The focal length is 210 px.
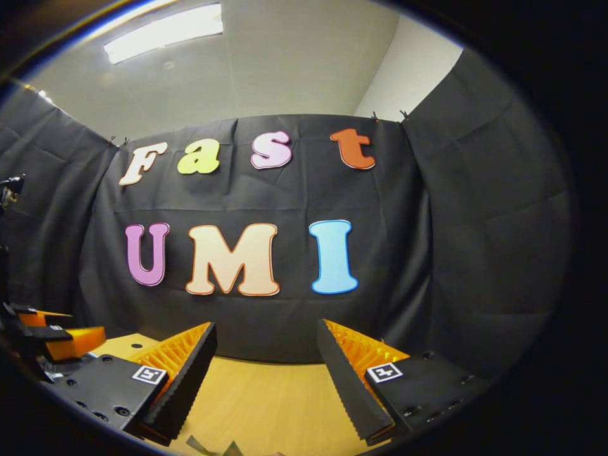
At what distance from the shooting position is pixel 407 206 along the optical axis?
0.836 metres

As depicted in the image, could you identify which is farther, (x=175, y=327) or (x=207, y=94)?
(x=207, y=94)

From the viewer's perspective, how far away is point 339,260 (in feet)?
2.501

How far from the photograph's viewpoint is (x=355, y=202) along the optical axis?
84.7 cm

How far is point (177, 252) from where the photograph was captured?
2.373 feet

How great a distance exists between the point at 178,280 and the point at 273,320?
16.97 inches

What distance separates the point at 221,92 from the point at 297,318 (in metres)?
2.581

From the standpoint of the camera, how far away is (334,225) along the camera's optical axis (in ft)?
2.664

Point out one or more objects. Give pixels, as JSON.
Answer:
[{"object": "bench", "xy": [263, 399]}]

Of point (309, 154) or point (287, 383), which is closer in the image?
point (287, 383)

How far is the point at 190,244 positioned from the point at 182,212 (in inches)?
7.22

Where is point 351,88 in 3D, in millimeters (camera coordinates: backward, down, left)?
(-1776, -1821, -652)

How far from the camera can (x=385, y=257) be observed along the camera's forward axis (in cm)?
77.0

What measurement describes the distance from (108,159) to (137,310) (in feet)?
3.969

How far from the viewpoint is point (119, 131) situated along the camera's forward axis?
180.6cm

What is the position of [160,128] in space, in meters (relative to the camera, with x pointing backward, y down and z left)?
(-2.090, -1.735, 2.020)

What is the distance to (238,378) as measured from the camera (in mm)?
506

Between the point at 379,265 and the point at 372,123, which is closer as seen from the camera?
the point at 379,265
